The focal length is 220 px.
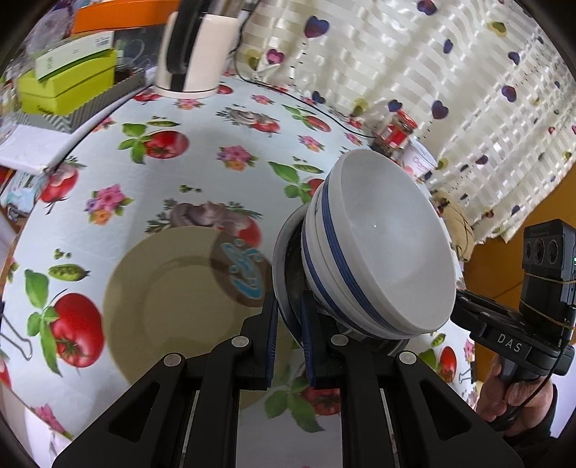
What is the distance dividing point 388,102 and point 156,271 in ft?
2.117

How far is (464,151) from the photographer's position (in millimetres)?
537

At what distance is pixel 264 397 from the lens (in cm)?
15.5

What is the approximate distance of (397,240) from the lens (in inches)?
5.59

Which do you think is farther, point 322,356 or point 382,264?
point 382,264

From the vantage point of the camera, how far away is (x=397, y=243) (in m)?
0.142

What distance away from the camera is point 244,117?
35.3 cm

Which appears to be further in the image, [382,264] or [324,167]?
[324,167]

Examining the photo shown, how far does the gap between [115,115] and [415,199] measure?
426mm

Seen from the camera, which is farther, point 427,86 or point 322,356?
point 427,86

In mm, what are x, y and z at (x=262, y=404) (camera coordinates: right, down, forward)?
(-20, 139, 152)

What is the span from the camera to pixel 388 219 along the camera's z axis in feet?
0.468

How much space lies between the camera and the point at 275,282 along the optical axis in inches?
4.73

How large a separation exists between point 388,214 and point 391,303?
8.4 cm

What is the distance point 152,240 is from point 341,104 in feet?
2.013

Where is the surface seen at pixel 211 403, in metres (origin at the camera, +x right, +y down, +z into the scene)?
(-0.022, 0.047, 0.049)

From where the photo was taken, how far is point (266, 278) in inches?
7.12
